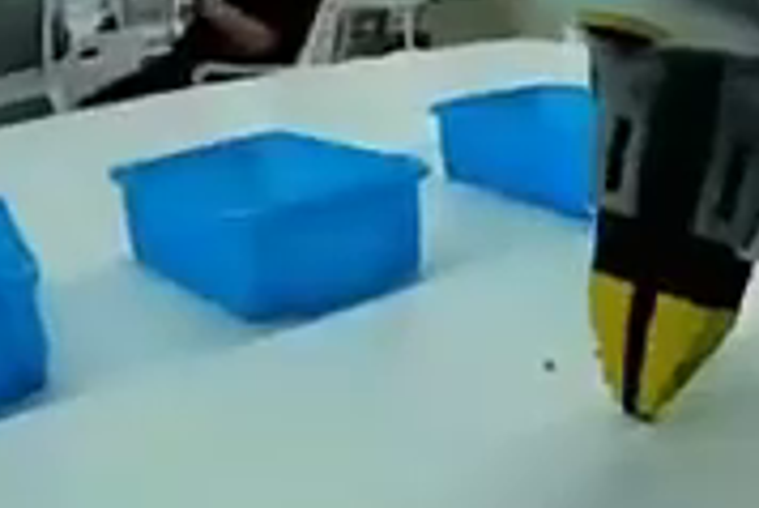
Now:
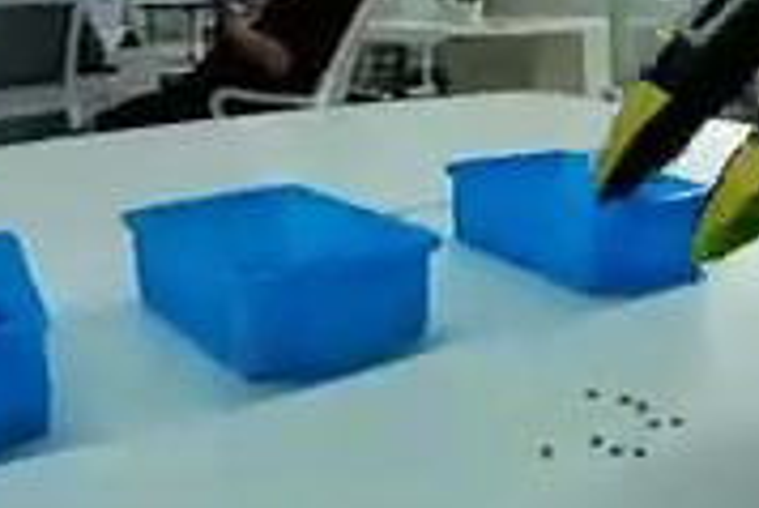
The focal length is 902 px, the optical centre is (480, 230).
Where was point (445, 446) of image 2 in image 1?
[448, 370]
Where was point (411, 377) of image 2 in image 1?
[407, 308]
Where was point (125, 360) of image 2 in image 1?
[121, 312]
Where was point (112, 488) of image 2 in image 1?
[115, 435]
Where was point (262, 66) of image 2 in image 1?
[242, 43]
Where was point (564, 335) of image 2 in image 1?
[560, 258]
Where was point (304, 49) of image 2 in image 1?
[284, 22]
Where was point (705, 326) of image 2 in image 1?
hidden
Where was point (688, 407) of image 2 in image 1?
hidden
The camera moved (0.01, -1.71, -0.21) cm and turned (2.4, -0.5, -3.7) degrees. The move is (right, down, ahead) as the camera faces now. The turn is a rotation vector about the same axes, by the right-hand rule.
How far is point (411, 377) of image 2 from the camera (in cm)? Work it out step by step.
Match in image 1: (407, 308)
Lens distortion: small
With the camera's turn undone = (407, 308) rotated by (-2.4, 0.5, 3.7) degrees = (408, 341)
Shift in y = 341 - 377 = -36 px
Pixels from centre = 341 - 230 = 111 px
Depth = (focal length * move down - pixels from centre * move ahead) / shift = (902 * (-1.71) - 111 * (-0.21)) / (-36) = (-1542.42 - (-23.31)) / (-36) = -1519.11 / (-36) = 42.2 cm
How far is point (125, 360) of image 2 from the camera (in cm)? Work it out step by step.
Match in image 1: (121, 312)
Lens distortion: too large to triangulate
Depth ≈ 42.4 cm
